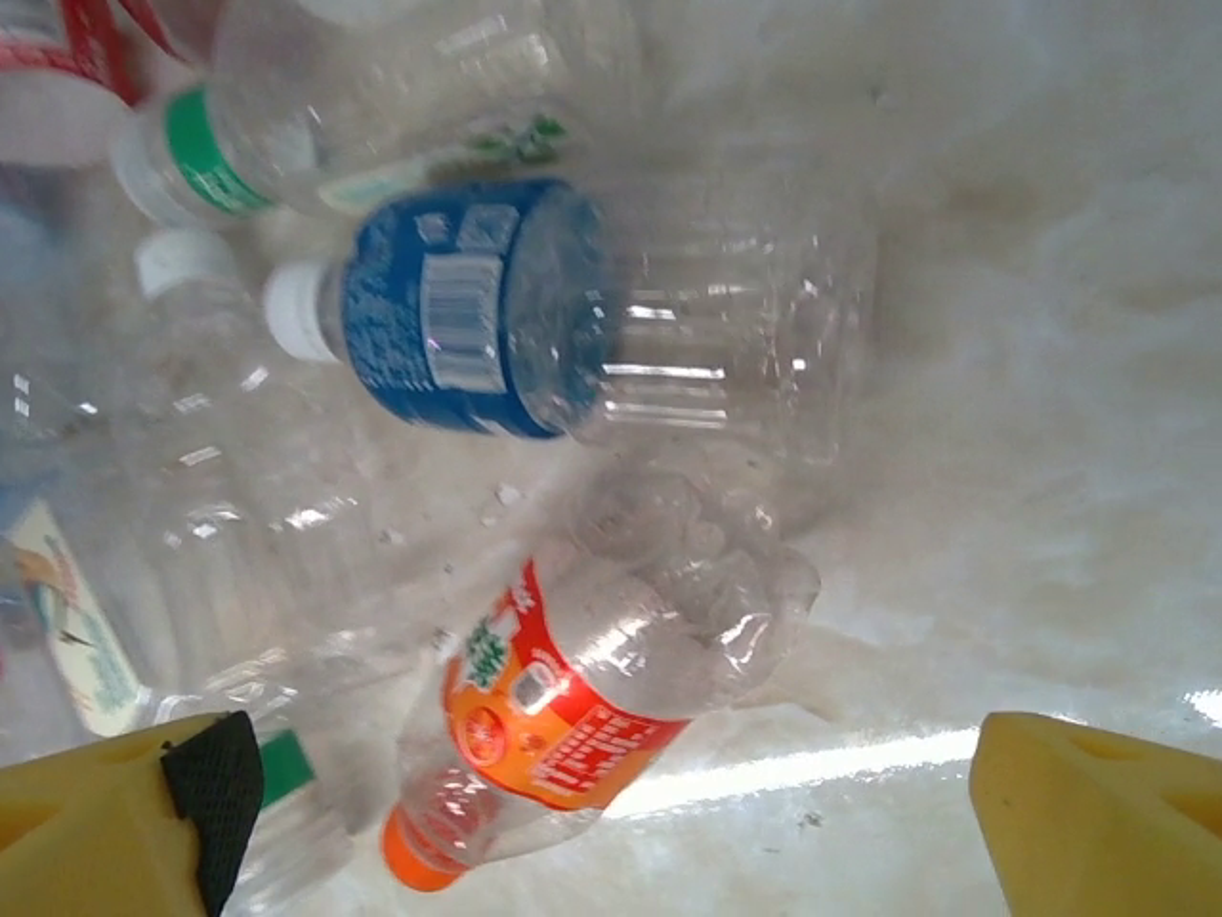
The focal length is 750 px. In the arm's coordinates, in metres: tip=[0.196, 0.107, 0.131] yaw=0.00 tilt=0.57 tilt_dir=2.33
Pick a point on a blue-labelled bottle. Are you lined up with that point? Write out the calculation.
Blue-labelled bottle: at (468, 310)
Where the gripper would land: (753, 617)
Error right in the picture ≈ -0.058 m
Error up in the picture ≈ 0.066 m
Picture right, in the arm's axes = (cos(yaw), sin(yaw)) = (cos(0.00), sin(0.00)) = (1.000, 0.000)
Picture up, in the arm's axes = (-sin(yaw), cos(yaw)) = (0.000, 1.000)
Move = error right · picture right + error up · picture up = -0.058 · (1.000, 0.000) + 0.066 · (0.000, 1.000) = (-0.058, 0.066) m
Goal = tip + move = (0.196, 0.107) + (-0.058, 0.066) = (0.138, 0.173) m
Distance to move = √((-0.058)² + 0.066²) = 0.088 m
Lined up (within 0.02 m)? 0.088 ≥ 0.02, so no
